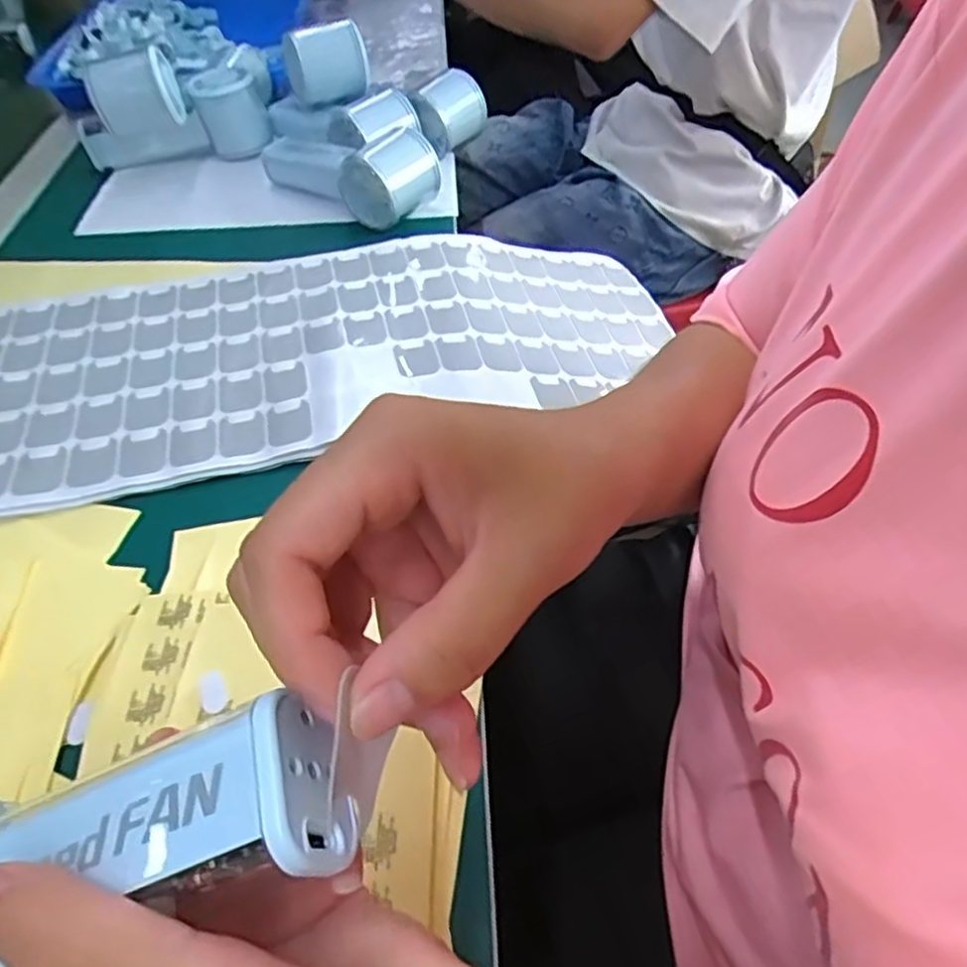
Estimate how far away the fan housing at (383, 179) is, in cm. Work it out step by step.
Edges: (347, 207), (434, 148)
Actual size: about 7.9 cm
Size in the image = sqrt((434 - 347)^2 + (207 - 148)^2) = 105 px
Focal length: about 710 px
Depth = focal length * actual size / size in the image = 710 * 7.9 / 105 = 53.4 cm
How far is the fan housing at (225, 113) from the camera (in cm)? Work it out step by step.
Edges: (213, 68), (252, 157)
Actual size: about 8.7 cm
Size in the image = sqrt((252 - 213)^2 + (157 - 68)^2) = 97 px
Depth = focal length * actual size / size in the image = 710 * 8.7 / 97 = 63.7 cm
